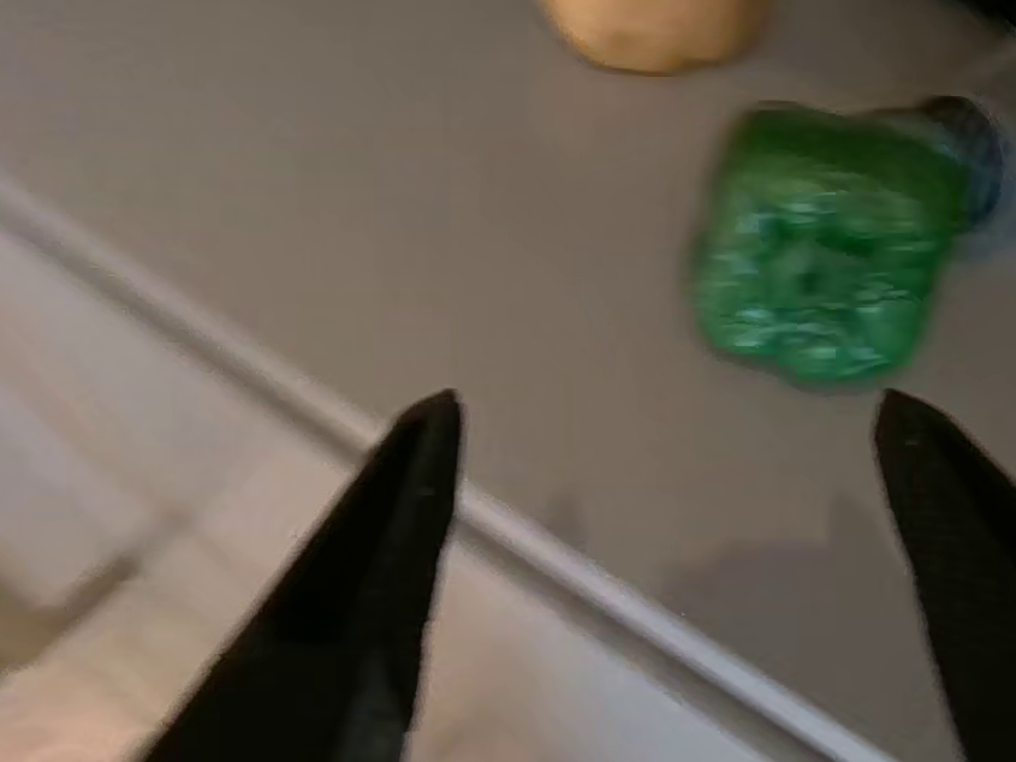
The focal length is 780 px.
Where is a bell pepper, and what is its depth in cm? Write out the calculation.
Position in the image: (821, 245)
Endpoints: (790, 384), (862, 116)
Apparent size = sqrt((862 - 790)**2 + (384 - 116)**2) = 278 px
Real size ~ 7.9 cm
Distance = focal length * real size / apparent size = 780 * 7.9 / 278 = 22.2 cm
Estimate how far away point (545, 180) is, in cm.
28.9
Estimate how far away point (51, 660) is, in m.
1.145
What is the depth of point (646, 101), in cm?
32.0
